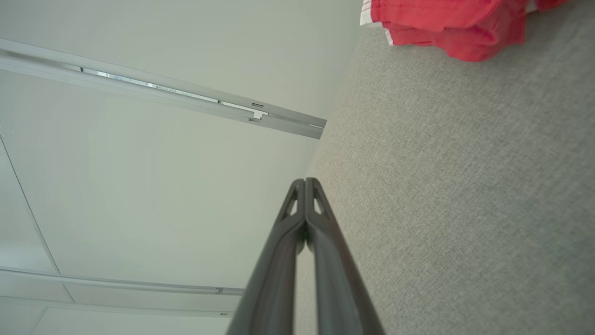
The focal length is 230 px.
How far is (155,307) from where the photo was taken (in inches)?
46.66

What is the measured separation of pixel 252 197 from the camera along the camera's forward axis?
0.893 m

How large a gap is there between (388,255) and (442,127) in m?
0.111

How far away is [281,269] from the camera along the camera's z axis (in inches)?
2.47

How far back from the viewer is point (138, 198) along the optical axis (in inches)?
32.38

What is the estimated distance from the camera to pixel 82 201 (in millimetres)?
795

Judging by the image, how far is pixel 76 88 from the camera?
600 mm

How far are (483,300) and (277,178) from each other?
29.85 inches

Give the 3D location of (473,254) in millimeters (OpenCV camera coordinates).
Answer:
(103, 51, 132)

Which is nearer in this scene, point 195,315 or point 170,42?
point 170,42

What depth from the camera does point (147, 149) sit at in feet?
2.382

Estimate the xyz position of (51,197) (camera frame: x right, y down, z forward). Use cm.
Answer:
(-87.3, 10.4, 76.9)

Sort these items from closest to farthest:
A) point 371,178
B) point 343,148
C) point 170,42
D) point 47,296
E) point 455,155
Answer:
point 455,155
point 371,178
point 343,148
point 170,42
point 47,296

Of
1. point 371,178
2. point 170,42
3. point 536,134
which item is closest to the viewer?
point 536,134

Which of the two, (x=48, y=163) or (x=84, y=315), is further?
(x=84, y=315)

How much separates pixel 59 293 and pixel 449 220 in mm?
1647

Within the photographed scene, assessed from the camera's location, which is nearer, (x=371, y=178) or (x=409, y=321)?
(x=409, y=321)

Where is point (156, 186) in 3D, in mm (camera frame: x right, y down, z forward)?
(-504, 67, 805)

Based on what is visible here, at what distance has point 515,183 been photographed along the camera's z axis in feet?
0.386

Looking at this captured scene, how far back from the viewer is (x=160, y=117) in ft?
2.228

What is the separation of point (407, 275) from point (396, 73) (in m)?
0.186

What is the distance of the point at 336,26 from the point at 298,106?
0.243 metres

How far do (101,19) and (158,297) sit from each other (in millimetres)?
1204
